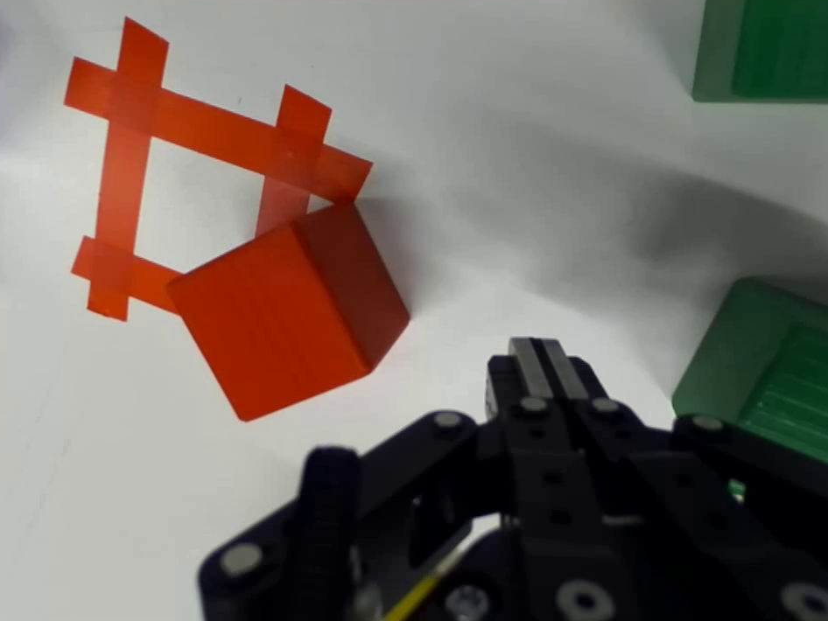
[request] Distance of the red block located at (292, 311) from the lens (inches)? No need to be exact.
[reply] 7 in
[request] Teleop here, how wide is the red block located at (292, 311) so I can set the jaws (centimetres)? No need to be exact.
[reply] 7 cm
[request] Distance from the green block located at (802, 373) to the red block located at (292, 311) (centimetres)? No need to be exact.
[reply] 13 cm
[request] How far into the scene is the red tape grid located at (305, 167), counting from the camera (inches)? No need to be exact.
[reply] 8 in
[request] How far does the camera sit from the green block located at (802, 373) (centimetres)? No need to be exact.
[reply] 15 cm
